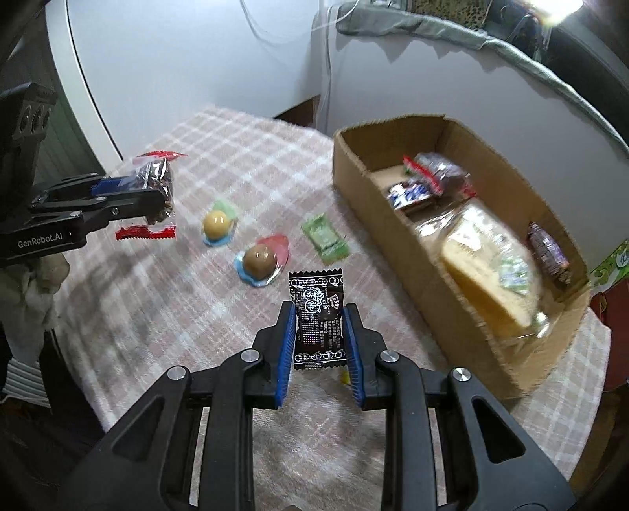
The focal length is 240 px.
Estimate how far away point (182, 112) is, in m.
0.380
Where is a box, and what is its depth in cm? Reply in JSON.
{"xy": [370, 151], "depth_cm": 23.5}
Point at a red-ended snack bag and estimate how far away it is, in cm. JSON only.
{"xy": [153, 167], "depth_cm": 14.4}
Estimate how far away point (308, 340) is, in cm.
11.1
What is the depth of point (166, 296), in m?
0.182
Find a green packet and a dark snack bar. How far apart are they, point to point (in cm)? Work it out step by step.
Green packet: at (333, 249), depth ~ 20.5 cm
Dark snack bar: at (315, 291), depth ~ 11.9 cm
Offset in the image plane ~ 2.5 cm
Depth offset = 20.5 - 11.9 = 8.6 cm
Straight-line distance = sqrt(offset in the image plane**2 + depth offset**2) = sqrt(2.5**2 + 8.6**2) = 9.0 cm
